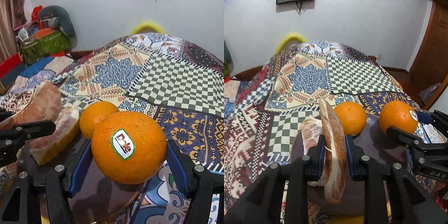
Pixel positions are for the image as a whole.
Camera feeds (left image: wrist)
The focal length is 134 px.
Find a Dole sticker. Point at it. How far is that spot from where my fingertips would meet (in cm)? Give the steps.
Where the fingertips would meet: pixel (129, 146), depth: about 12.9 cm
Dole sticker: pixel (129, 146), depth: about 8.9 cm
Forward = object depth - fingertip depth = 8.9 - 12.9 = -4.0 cm
Right of the fingertips: about 0.0 cm
Down from the fingertips: about -1.1 cm
Straight-line distance = sqrt(forward^2 + right^2 + down^2) = sqrt((-4.0)^2 + 0.0^2 + (-1.1)^2) = 4.1 cm
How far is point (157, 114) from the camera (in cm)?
25.0
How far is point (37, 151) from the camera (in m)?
0.159
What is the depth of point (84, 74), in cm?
33.3
